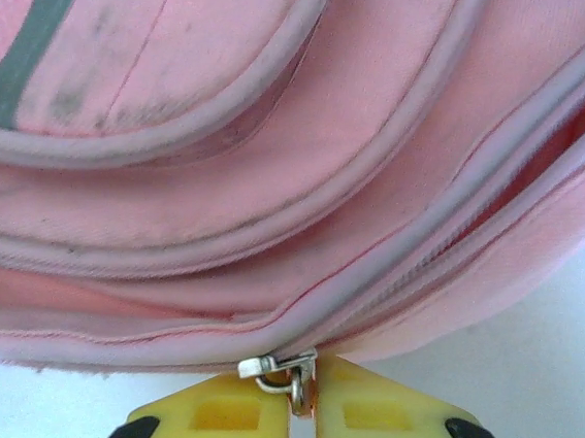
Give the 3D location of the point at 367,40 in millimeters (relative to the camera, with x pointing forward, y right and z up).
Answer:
(74, 14, 32)

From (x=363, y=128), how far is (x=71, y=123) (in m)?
0.053

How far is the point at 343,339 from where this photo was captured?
0.078m

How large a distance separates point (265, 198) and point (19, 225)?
48 mm

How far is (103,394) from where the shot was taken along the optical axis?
159mm

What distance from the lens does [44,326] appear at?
0.244 ft

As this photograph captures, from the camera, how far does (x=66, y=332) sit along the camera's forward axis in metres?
0.073

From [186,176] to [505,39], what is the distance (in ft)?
0.208

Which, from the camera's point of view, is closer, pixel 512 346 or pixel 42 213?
pixel 42 213

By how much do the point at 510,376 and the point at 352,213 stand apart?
0.336 feet

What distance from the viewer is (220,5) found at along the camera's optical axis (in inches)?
2.87

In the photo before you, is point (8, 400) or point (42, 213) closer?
point (42, 213)

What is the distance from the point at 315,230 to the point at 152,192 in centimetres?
3.2

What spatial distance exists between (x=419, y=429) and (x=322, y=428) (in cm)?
1.5

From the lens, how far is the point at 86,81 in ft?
0.245

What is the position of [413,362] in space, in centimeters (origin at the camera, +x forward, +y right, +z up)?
(14.3, 4.3, -5.1)

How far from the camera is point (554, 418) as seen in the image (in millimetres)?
131

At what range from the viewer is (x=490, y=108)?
2.88 inches

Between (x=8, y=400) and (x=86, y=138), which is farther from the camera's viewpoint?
(x=8, y=400)

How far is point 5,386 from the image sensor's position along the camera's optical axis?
0.166 meters

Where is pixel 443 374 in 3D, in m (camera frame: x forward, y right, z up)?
(0.140, 0.053, -0.055)
